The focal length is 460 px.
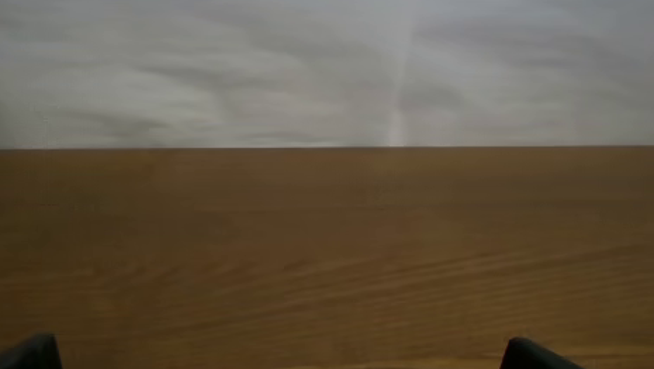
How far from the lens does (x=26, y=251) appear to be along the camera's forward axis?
385mm

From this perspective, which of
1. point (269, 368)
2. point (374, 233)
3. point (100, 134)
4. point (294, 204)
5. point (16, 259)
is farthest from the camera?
point (100, 134)

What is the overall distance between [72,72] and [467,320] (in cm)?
52.6

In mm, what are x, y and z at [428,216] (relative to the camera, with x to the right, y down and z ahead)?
(110, 35, 518)

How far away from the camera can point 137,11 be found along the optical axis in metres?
0.531

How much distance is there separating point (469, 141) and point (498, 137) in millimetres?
47

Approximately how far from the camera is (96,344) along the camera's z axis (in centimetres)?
30.3

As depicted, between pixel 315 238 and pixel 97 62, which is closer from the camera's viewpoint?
pixel 315 238

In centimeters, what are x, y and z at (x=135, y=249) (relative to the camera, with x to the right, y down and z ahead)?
(-17.8, 6.1, 40.6)

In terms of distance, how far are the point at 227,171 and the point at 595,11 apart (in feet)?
1.783

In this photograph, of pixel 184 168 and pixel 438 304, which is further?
pixel 184 168

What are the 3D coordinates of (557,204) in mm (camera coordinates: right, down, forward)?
(272, 25, 574)

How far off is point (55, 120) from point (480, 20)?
578 mm

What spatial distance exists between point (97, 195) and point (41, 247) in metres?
0.105

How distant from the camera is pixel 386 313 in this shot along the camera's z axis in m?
0.369

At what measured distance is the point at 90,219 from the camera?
44.1 cm

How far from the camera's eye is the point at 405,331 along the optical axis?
1.161 feet

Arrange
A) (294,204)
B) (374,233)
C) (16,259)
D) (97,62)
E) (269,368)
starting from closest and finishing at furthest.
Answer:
1. (269,368)
2. (16,259)
3. (374,233)
4. (294,204)
5. (97,62)

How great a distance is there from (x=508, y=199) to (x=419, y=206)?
0.117 metres

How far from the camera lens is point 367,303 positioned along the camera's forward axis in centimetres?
37.7

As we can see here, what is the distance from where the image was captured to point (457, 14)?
627 millimetres

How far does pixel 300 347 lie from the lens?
0.327 metres

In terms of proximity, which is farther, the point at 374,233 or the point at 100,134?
the point at 100,134
